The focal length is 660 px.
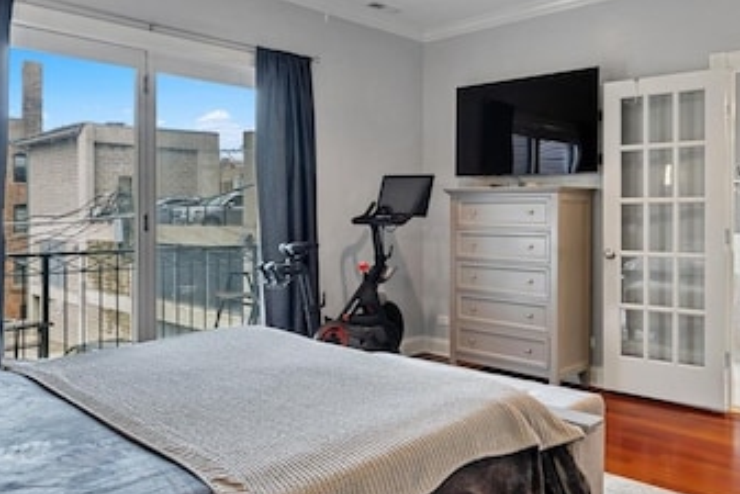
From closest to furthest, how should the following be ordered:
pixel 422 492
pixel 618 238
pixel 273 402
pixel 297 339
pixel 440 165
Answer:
pixel 422 492 < pixel 273 402 < pixel 297 339 < pixel 618 238 < pixel 440 165

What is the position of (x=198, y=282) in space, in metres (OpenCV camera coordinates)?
(-1.06, 0.22, 4.36)

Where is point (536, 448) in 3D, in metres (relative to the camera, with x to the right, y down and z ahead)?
(0.47, 0.56, 1.79)

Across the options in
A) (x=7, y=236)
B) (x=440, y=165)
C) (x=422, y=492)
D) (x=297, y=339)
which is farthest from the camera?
(x=440, y=165)

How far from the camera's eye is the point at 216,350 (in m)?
2.45

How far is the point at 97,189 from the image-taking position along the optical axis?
3.83m

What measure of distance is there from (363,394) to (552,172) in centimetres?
318

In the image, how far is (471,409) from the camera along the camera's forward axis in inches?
67.8

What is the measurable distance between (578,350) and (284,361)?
2.72 m

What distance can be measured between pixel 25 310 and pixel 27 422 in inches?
85.2

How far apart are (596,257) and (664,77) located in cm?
130

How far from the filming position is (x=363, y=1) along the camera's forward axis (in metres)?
4.69

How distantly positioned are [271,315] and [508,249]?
5.43 feet

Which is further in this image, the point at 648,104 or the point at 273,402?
the point at 648,104

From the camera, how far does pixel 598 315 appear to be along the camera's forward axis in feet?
14.6

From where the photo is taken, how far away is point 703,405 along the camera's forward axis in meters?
3.83

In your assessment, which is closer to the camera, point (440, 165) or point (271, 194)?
point (271, 194)

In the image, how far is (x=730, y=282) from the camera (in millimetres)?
3707

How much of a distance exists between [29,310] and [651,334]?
12.0 feet

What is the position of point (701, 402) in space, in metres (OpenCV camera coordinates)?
(2.04, 0.96, 3.84)

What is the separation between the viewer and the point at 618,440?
345 cm

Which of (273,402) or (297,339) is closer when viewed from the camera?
(273,402)

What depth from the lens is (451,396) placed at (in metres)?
1.81
